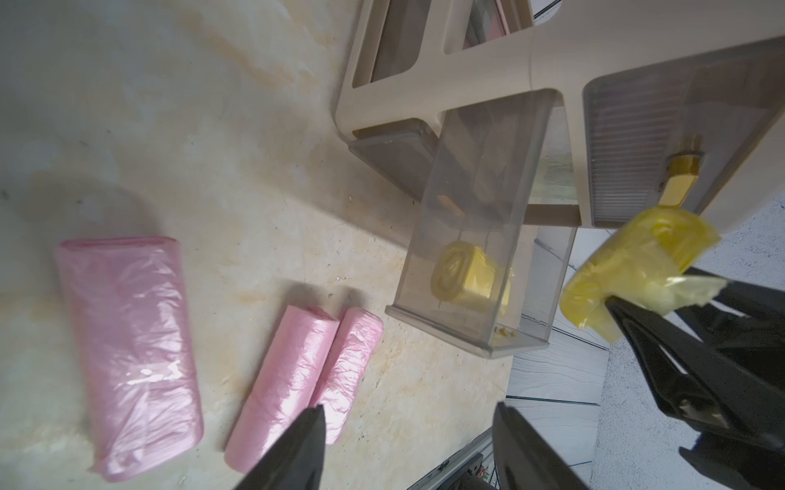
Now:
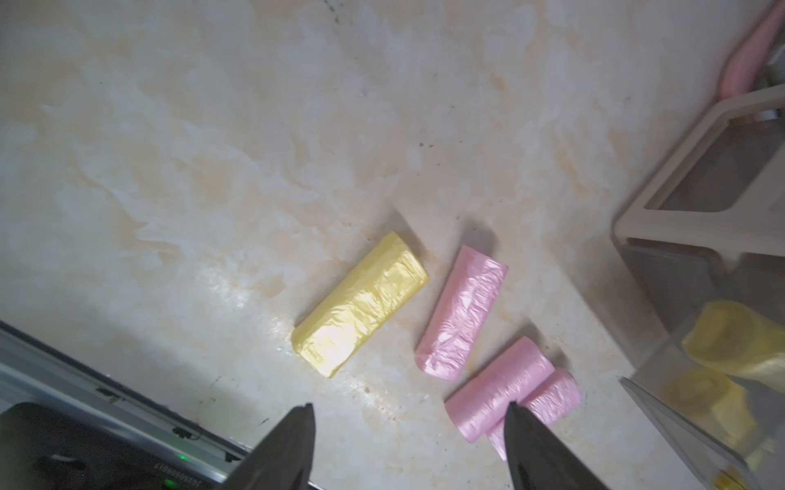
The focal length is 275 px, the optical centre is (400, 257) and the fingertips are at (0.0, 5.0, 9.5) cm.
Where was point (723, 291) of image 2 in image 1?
[440, 161]
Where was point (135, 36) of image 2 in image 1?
out of view
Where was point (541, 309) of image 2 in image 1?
[298, 259]
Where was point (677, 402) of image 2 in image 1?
[443, 290]
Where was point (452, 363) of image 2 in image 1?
[170, 431]
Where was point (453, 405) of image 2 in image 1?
[235, 449]
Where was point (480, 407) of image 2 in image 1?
[268, 428]
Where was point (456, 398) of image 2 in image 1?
[236, 437]
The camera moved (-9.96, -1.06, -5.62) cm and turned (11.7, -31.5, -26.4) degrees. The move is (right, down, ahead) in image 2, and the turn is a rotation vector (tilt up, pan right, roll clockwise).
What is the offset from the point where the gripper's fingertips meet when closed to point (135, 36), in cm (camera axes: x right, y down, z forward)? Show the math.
Match in image 1: out of view, so can't triangulate
Depth by eye ≈ 14.9 cm
Right of the camera ≈ -14.4 cm
Down from the camera ≈ -11.3 cm
Offset = (right, down, depth) − fingertips = (-14.4, -11.3, 14.9) − (0.0, 5.0, 9.5) = (-14.4, -16.3, 5.4) cm
Between the fingers? no
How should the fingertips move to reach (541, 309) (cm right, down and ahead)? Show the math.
Match in image 1: (298, 259)
Lens distortion: small
Corrected for the turn = (298, 259) rotated by (-11.7, 31.5, 26.4) degrees = (446, 304)
Shift in x = 446 − 541 = -95 px
Pixels from centre = 446 − 400 = 46 px
Depth = (focal length × move right − pixels from centre × move ahead) ÷ shift = (275 × (-9.96) − 46 × (-5.62)) ÷ (-95) = (-2739 − (-258.52)) ÷ (-95) = -2480.48 ÷ (-95) = 26.1 cm
Right of the camera ≈ 13.3 cm
Down from the camera ≈ 4.6 cm
Offset = (right, down, depth) − fingertips = (13.3, 4.6, 26.1) − (0.0, 5.0, 9.5) = (13.3, -0.4, 16.6) cm
Between the fingers? no
